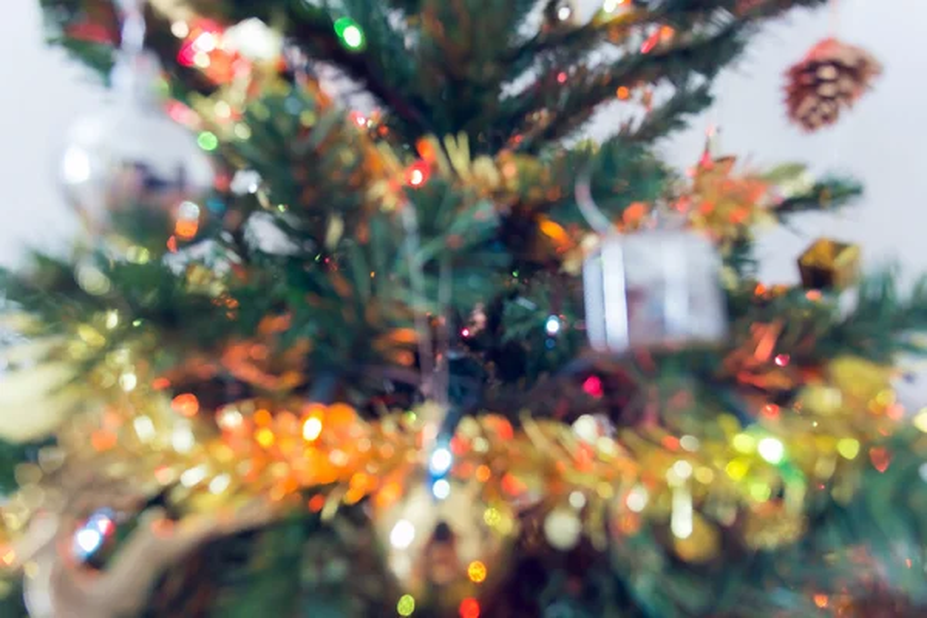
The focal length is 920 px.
Q: Compute the norm of the vector from the gift box ornament at x=830, y=264 to the pine branch at x=617, y=76. Give it in cm. Return JSON.
A: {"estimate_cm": 14.5}
Q: Give the depth of the pine branch at x=617, y=76 relative to the camera. Give it in cm. Return JSON.
A: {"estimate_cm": 48.0}
Q: In this photo, does the christmas ornament at x=649, y=285 lie less than 20 cm from the point the shot was taken from? Return JSON.
A: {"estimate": false}
Q: How much farther from the viewer is the gift box ornament at x=830, y=264 than the clear glass bauble at x=133, y=156 (cm)? Return JSON.
A: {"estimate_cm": 7.9}
